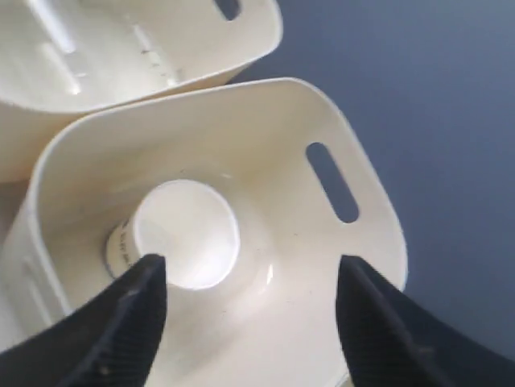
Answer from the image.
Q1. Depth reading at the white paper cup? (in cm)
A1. 24.9 cm

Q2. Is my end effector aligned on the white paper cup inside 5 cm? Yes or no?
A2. no

